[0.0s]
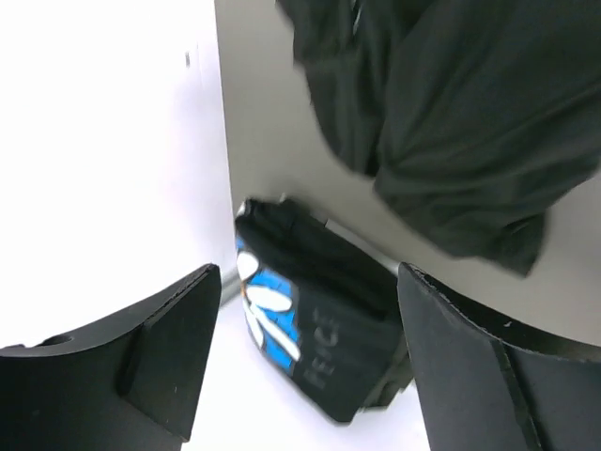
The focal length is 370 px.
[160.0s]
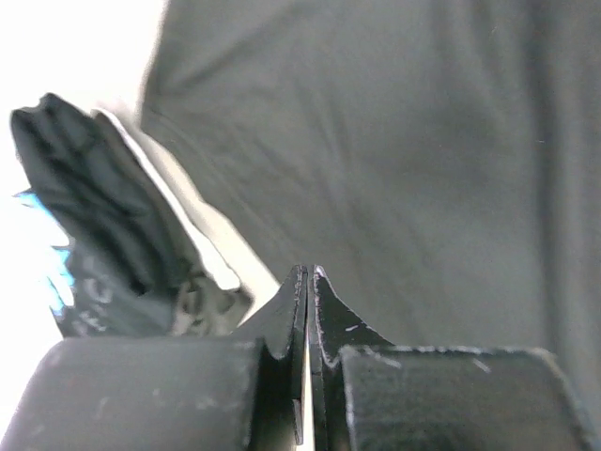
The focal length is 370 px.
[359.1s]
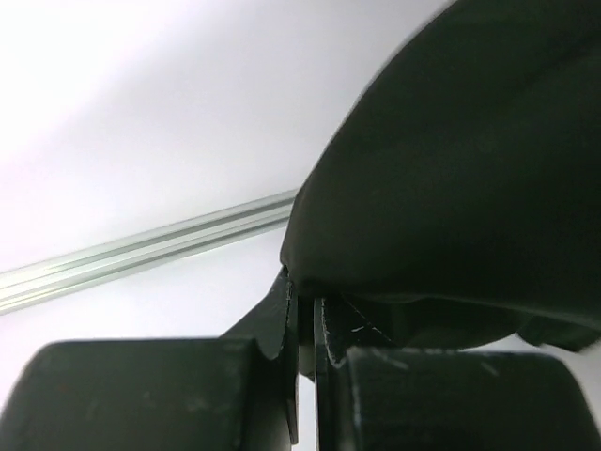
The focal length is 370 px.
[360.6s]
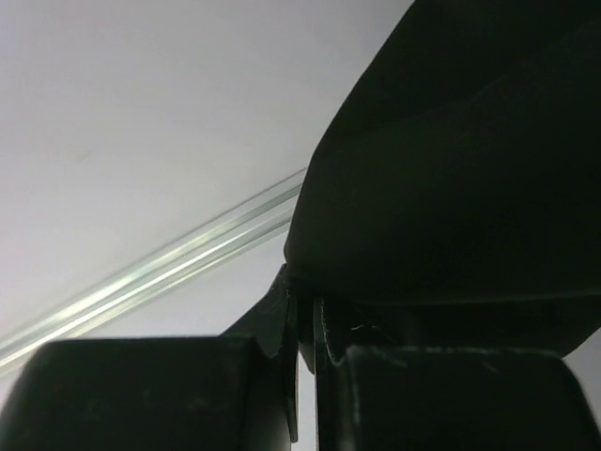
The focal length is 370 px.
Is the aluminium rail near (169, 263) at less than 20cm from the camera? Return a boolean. false
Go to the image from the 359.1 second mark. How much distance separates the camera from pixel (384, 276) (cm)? 12.8
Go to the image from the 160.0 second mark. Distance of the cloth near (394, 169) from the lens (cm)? 17.7
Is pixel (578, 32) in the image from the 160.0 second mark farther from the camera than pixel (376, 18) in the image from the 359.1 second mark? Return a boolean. false
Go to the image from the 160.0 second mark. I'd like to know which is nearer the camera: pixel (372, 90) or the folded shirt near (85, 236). pixel (372, 90)
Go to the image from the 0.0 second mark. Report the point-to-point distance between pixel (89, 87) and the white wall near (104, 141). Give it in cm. 5.0
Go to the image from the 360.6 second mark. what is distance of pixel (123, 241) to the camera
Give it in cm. 32.6
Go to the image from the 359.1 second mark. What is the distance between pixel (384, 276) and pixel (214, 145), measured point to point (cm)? 28.7
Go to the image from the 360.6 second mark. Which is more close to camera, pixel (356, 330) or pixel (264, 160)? pixel (356, 330)
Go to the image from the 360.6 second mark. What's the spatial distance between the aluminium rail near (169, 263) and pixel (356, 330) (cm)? 29.7
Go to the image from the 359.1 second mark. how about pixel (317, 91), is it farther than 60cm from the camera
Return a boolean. false
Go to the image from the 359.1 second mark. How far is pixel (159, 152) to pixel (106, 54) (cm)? 10.0
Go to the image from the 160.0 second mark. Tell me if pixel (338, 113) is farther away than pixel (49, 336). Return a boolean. false
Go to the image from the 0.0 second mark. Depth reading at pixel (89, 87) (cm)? 30.8
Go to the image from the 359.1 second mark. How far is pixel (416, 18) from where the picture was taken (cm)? 35.3
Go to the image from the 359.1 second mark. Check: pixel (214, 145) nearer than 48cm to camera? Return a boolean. true
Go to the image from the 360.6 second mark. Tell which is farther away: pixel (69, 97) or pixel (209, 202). pixel (209, 202)
